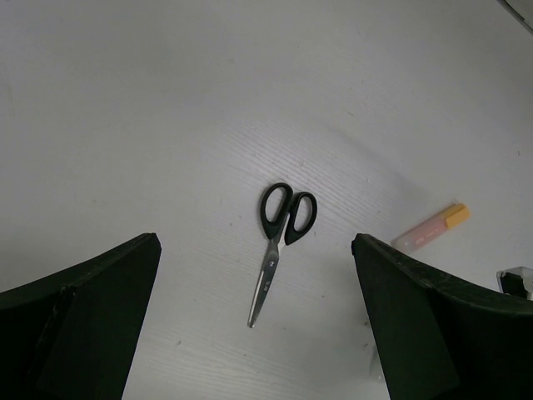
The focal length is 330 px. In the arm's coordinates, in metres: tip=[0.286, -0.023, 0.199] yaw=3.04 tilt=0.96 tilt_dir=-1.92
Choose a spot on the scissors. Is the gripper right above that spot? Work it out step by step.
Scissors: pixel (279, 242)
Going straight down, the gripper lands at: (202, 226)
Gap right in the image ≈ 0.083 m
Gap up in the image ≈ -0.018 m
Image right, in the arm's axes = (cos(yaw), sin(yaw)) = (cos(3.04), sin(3.04)) = (-0.995, 0.101)
Image up, in the arm's axes = (-sin(yaw), cos(yaw)) = (-0.101, -0.995)
Move = gap right × image right + gap up × image up = 0.083 × (-0.995, 0.101) + (-0.018) × (-0.101, -0.995) = (-0.081, 0.026) m
New position = tip + move = (0.286, -0.023) + (-0.081, 0.026) = (0.205, 0.003) m
Distance to move = √((-0.081)² + 0.026²) = 0.085 m
Lined up (within 0.02 m)? 0.085 ≥ 0.02, so no
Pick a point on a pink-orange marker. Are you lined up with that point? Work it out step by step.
Pink-orange marker: pixel (433, 228)
Going straight down, the gripper lands at: (202, 226)
Gap right in the image ≈ 0.289 m
Gap up in the image ≈ -0.008 m
Image right, in the arm's axes = (cos(yaw), sin(yaw)) = (cos(3.04), sin(3.04)) = (-0.995, 0.101)
Image up, in the arm's axes = (-sin(yaw), cos(yaw)) = (-0.101, -0.995)
Move = gap right × image right + gap up × image up = 0.289 × (-0.995, 0.101) + (-0.008) × (-0.101, -0.995) = (-0.287, 0.037) m
New position = tip + move = (0.286, -0.023) + (-0.287, 0.037) = (-0.001, 0.014) m
Distance to move = √((-0.287)² + 0.037²) = 0.289 m
Lined up (within 0.02 m)? 0.289 ≥ 0.02, so no
